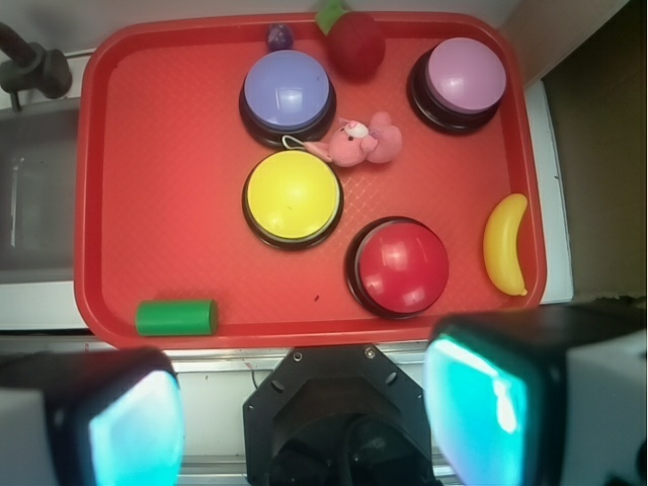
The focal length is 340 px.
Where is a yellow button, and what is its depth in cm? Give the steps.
Location: (294, 189)
Edges: (246, 195), (339, 195)
Span in the image = 339 - 246 = 93 px
Real span ≈ 7.3 cm
Distance from the camera = focal length · real span / span in the image = 340 · 7.3 / 93 = 26.7 cm
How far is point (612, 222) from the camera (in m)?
0.258
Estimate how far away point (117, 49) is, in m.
0.293
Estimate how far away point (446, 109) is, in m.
0.276
